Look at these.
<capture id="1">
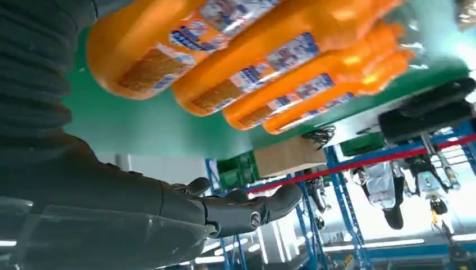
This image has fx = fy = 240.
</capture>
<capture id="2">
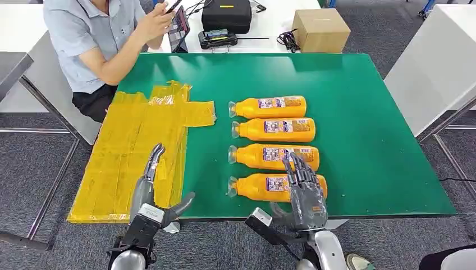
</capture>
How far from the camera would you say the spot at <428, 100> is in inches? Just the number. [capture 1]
27
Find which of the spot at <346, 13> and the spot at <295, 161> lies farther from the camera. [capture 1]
spot at <295, 161>
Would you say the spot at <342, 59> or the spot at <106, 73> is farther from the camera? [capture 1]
spot at <342, 59>
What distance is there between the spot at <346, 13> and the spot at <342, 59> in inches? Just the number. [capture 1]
4
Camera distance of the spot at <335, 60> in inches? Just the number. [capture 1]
12
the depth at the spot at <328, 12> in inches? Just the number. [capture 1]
9
